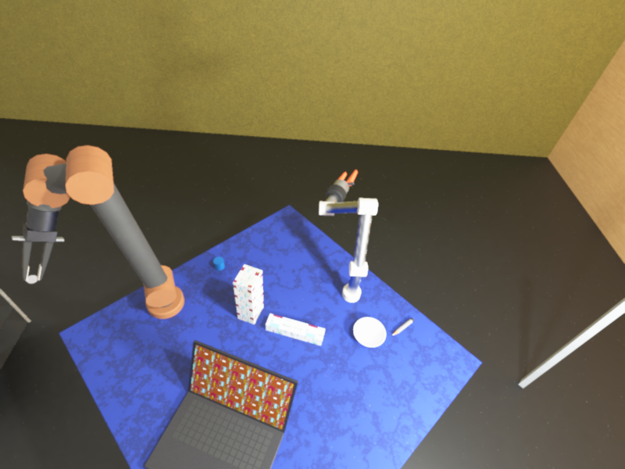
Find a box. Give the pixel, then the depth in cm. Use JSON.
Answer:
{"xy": [295, 329], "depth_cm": 126.6}

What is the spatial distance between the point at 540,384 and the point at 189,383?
211.6cm

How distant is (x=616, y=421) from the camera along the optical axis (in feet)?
6.898

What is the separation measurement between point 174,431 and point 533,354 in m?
2.233

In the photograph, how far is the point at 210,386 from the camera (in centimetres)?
109.1

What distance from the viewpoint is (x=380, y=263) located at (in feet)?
9.054

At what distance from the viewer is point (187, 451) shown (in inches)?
40.11

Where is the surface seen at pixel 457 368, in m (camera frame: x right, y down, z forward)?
(0.496, 0.458, 1.257)

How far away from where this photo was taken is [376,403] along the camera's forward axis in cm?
115.7

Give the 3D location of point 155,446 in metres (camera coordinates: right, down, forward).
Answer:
(-0.435, 0.589, 1.021)

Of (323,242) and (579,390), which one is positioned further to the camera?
(579,390)

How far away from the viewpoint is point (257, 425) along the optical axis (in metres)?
1.077

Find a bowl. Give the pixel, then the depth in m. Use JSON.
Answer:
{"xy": [369, 332], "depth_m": 1.320}

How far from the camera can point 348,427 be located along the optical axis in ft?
3.619

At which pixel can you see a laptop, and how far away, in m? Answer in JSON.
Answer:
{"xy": [226, 415], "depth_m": 1.089}

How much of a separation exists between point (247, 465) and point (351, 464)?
29.2cm

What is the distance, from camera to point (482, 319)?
2498 millimetres

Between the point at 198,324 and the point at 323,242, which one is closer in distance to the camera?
the point at 198,324

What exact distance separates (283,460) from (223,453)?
6.64 inches

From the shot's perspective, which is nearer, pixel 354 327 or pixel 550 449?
pixel 354 327
